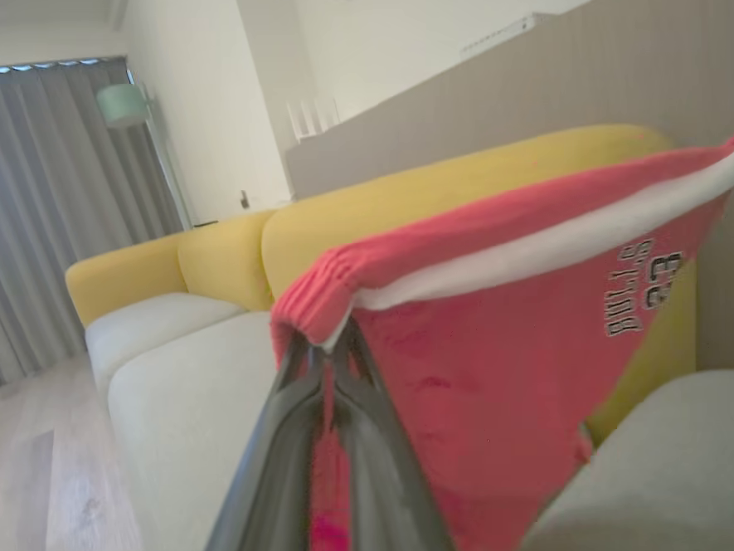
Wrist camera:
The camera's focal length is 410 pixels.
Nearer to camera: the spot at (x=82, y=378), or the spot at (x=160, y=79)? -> the spot at (x=82, y=378)
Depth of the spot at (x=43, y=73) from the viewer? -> 2.55 meters
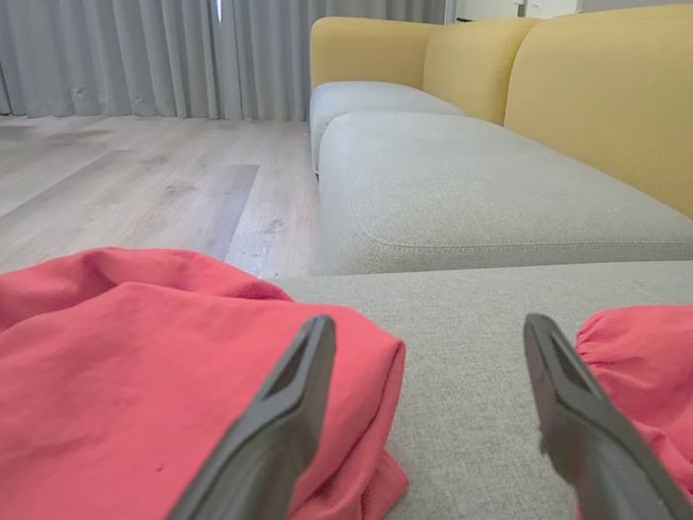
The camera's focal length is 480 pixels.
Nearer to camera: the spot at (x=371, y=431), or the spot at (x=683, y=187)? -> the spot at (x=371, y=431)
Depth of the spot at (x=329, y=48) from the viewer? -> 2.57 meters
